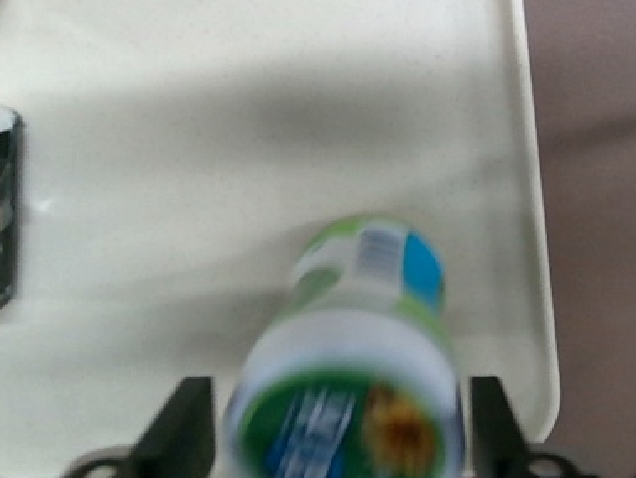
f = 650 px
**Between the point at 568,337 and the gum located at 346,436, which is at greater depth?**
The point at 568,337, by depth.

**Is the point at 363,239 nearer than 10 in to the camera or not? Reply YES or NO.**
YES

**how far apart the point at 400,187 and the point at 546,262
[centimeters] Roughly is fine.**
6 cm or so.

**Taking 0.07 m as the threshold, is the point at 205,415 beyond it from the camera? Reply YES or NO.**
YES

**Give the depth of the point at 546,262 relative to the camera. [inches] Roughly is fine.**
Estimated at 8 in.

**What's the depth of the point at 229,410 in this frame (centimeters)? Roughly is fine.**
15 cm or so.

